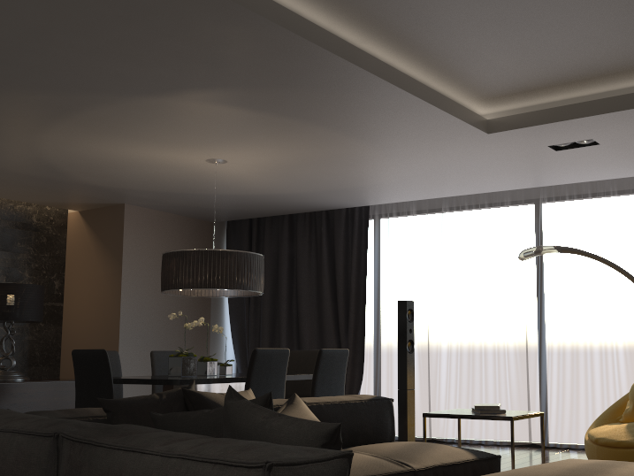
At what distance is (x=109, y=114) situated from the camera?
17.6 feet

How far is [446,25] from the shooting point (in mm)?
4201

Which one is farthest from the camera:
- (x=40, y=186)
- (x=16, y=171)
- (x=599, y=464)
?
(x=40, y=186)

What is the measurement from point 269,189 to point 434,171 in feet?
5.68

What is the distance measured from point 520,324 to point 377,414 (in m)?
3.57

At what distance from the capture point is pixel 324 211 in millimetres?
8892

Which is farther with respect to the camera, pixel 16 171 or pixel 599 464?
pixel 16 171

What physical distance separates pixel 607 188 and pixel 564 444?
2.53 metres

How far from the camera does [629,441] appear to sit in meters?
4.59

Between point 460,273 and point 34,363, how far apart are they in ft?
15.0

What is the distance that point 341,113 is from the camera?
5.19m

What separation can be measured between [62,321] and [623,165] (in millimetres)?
6097

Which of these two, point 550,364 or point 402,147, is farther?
point 550,364

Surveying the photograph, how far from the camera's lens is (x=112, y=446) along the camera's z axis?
2.28 meters

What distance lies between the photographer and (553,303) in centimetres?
749

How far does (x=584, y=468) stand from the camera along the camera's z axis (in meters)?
3.08

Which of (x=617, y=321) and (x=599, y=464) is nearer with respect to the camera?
(x=599, y=464)

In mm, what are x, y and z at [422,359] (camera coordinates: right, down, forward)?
(1122, 1300, 8221)

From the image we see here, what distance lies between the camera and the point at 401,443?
13.4 ft

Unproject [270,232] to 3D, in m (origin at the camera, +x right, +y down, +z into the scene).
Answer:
(-0.54, -0.07, 9.31)

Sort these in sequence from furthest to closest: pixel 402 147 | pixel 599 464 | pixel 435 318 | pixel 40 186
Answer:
pixel 435 318, pixel 40 186, pixel 402 147, pixel 599 464

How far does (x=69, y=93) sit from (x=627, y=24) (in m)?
3.30

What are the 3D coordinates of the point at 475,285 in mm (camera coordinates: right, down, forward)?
(1652, 494, 7996)
